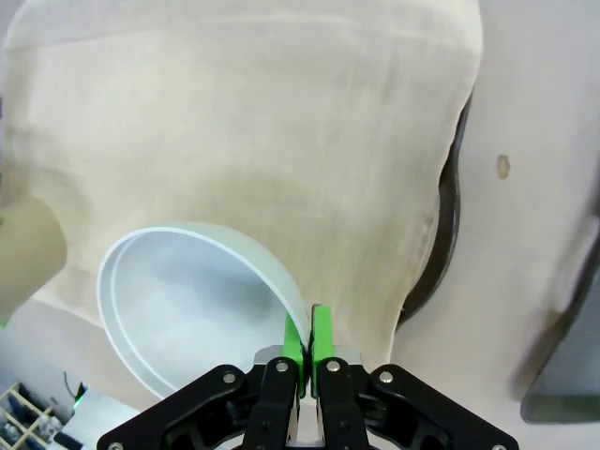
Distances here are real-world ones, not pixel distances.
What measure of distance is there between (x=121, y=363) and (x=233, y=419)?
0.301m

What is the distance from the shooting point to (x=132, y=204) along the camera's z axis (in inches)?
9.76

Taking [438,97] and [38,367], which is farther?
[38,367]

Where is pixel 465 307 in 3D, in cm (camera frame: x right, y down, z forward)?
(12.3, 5.8, 23.4)

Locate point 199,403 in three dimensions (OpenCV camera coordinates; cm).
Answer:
(-3.0, 5.1, 8.9)

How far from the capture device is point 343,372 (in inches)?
4.04

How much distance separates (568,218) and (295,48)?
227 mm

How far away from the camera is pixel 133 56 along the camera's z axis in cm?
21.2

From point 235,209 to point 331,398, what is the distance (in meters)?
0.164

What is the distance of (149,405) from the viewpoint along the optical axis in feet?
1.108

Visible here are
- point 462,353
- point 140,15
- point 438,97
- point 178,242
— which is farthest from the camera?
point 462,353

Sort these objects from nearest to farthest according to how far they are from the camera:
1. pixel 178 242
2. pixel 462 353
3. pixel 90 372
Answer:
pixel 178 242 < pixel 462 353 < pixel 90 372

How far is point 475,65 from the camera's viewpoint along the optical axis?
0.517ft

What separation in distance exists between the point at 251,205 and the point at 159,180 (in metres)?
0.075

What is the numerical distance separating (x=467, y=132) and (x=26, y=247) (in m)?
0.314

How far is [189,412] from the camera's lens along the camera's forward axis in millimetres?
86

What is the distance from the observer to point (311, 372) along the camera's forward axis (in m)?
0.115

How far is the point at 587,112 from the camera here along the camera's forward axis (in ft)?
0.566

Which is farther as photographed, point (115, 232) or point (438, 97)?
point (115, 232)

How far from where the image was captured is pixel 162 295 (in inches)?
6.60

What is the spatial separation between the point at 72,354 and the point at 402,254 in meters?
0.402

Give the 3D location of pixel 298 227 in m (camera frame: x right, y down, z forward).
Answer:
(-0.002, -0.002, 0.228)

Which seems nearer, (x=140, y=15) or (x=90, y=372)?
(x=140, y=15)
